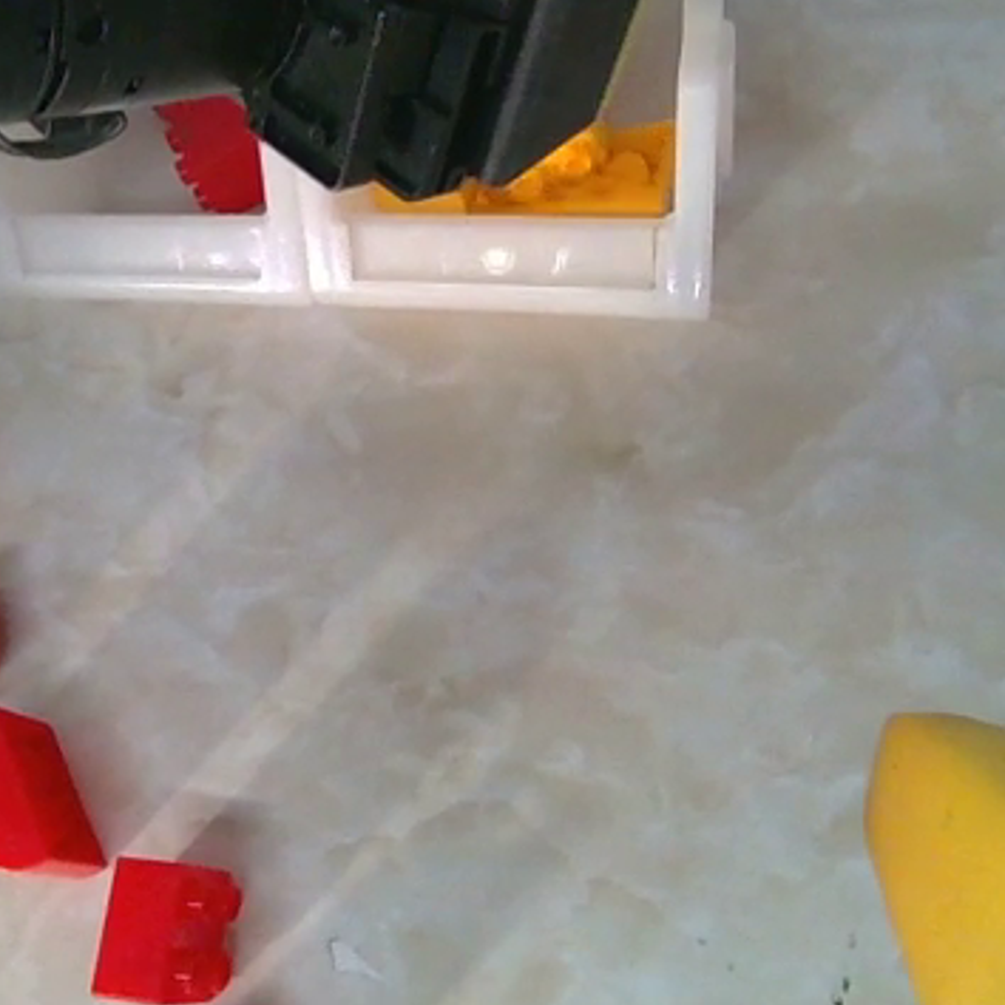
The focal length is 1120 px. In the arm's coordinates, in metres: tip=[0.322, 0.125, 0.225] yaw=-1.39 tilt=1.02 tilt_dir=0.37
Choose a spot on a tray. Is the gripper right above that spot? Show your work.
Tray: pixel (501, 268)
Where the gripper would land: (645, 930)
Gap right in the picture: about -0.016 m
Gap up in the picture: about 0.172 m
Picture right, in the arm's axes = (cos(yaw), sin(yaw)) = (cos(-1.39), sin(-1.39)) = (0.180, -0.984)
Picture up, in the arm's axes = (-sin(yaw), cos(yaw)) = (0.984, 0.180)
Move = gap right * picture right + gap up * picture up = -0.016 * (0.180, -0.984) + 0.172 * (0.984, 0.180) = (0.166, 0.047) m
Goal = tip + move = (0.322, 0.125) + (0.166, 0.047) = (0.488, 0.172) m
Distance to move = sqrt(0.166^2 + 0.047^2) = 0.173 m
Lined up (within 0.02 m)? 0.173 >= 0.02, so no
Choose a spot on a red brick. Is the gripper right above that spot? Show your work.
Red brick: pixel (217, 154)
Where the gripper would land: (645, 930)
Gap right in the picture: about -0.113 m
Gap up in the picture: about 0.240 m
Picture right, in the arm's axes = (cos(yaw), sin(yaw)) = (cos(-1.39), sin(-1.39)) = (0.180, -0.984)
Picture up, in the arm's axes = (-sin(yaw), cos(yaw)) = (0.984, 0.180)
Move = gap right * picture right + gap up * picture up = -0.113 * (0.180, -0.984) + 0.240 * (0.984, 0.180) = (0.216, 0.154) m
Goal = tip + move = (0.322, 0.125) + (0.216, 0.154) = (0.538, 0.279) m
Distance to move = sqrt(0.216^2 + 0.154^2) = 0.265 m
Lined up (within 0.02 m)? 0.265 >= 0.02, so no
